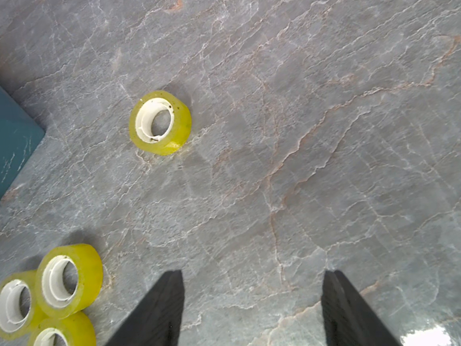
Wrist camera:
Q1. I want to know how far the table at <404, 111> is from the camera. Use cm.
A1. 19.0 centimeters

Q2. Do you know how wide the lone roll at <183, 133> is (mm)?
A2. 52 millimeters

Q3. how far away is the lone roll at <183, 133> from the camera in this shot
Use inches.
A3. 8.7 inches

